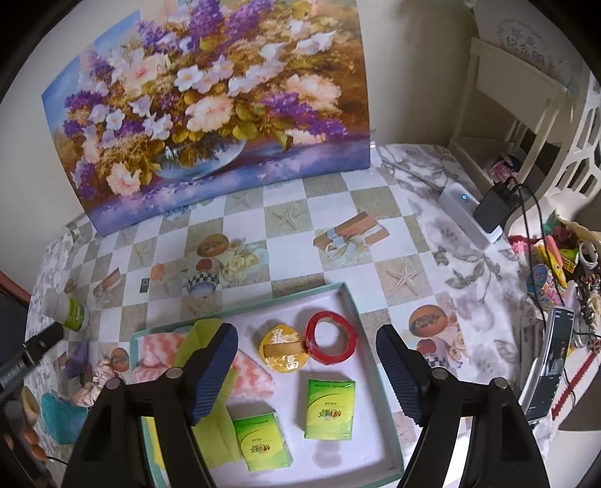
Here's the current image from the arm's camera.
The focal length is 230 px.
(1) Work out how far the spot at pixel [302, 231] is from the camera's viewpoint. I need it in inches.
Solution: 12.4 in
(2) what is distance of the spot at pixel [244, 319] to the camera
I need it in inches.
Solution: 10.2 in
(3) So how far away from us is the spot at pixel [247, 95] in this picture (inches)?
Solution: 10.2 in
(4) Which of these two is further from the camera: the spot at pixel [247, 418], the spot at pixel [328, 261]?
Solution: The spot at pixel [328, 261]
